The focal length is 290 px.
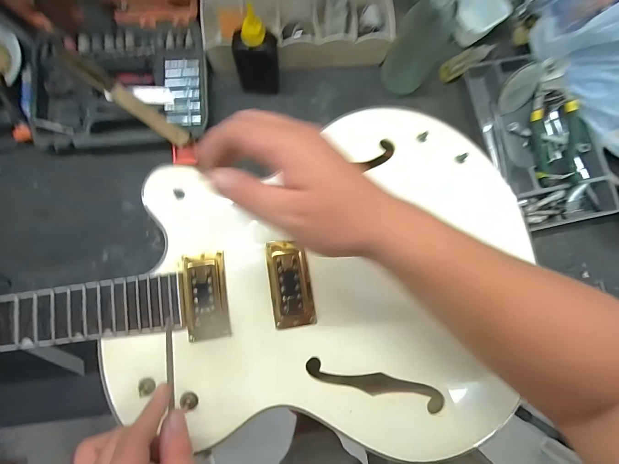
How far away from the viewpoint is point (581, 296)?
0.222 meters

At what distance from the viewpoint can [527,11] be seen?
17.82 inches

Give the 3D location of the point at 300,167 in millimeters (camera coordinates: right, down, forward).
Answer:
(-6, -41, 187)

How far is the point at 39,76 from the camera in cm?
43.9

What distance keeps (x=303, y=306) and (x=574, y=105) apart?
499 mm

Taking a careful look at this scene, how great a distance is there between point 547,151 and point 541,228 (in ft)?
0.426

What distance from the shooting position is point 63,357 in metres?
0.385

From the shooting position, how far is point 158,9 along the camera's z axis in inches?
17.01

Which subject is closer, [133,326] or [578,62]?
[133,326]

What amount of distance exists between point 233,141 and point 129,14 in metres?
0.420

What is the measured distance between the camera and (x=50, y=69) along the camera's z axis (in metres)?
0.441

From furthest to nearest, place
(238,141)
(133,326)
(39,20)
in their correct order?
(39,20)
(133,326)
(238,141)

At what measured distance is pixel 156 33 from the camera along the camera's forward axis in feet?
1.492

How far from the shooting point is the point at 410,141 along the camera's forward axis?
0.373 metres

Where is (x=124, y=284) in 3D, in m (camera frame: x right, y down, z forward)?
(-0.192, 0.055, 0.307)

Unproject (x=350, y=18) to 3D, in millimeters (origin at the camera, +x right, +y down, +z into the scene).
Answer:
(63, -327, 450)

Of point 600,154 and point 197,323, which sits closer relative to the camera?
point 197,323

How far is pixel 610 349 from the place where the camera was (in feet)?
0.670

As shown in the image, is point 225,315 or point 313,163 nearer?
point 313,163

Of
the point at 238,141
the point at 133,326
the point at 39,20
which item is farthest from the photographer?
the point at 39,20

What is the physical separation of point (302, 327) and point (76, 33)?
53.9cm

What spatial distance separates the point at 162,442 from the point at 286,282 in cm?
16.7

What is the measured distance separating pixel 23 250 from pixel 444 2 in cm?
65.7
